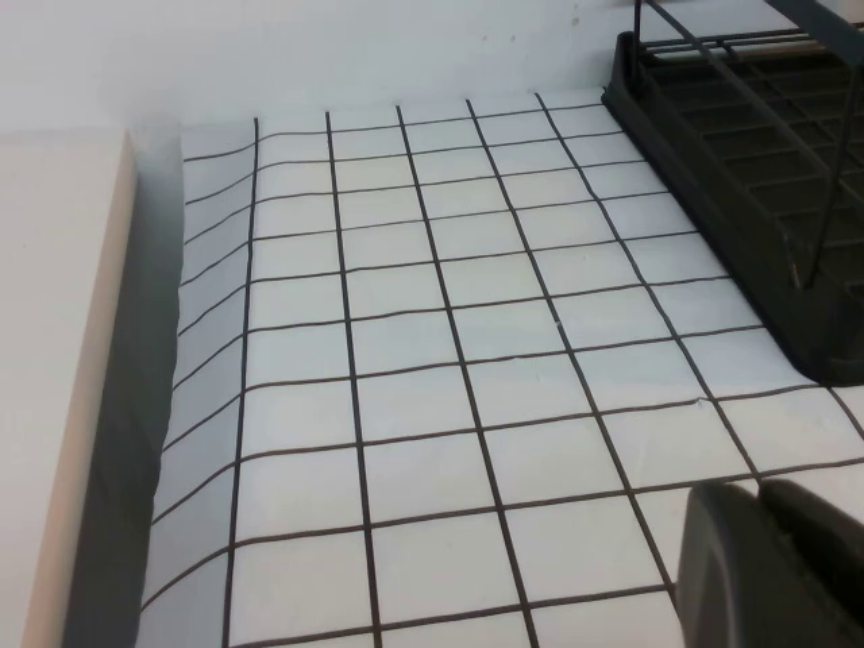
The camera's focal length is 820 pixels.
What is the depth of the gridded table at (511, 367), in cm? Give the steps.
Real size: about 29.9 cm
Edges: (176, 369), (790, 367)
Apparent size = sqrt((790 - 176)^2 + (369 - 367)^2) = 614 px
Distance from the camera = focal length * real size / apparent size = 820 * 29.9 / 614 = 39.9 cm
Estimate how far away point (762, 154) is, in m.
0.52
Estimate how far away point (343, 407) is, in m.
0.38
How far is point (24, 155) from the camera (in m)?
0.57
